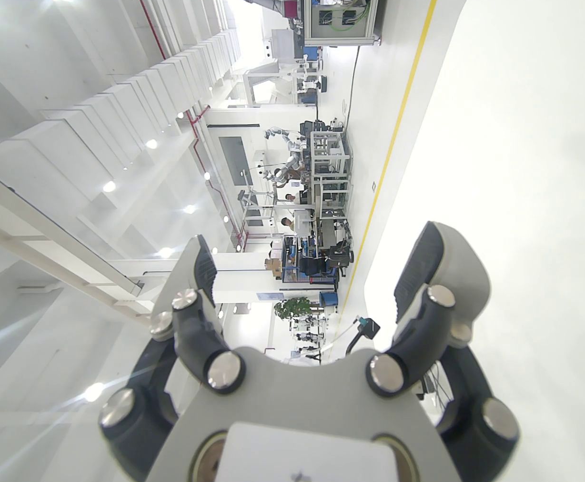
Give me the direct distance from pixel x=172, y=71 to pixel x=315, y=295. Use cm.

The distance is about 606.5 cm.

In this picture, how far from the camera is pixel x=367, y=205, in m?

About 3.163 m.

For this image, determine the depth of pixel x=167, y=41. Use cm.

It's roughly 422.9 cm from the lens.

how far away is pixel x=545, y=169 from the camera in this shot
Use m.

Roughly 0.200 m from the viewpoint.

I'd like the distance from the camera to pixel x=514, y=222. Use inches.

About 9.5 in from the camera.

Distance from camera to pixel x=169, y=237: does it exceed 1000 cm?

no

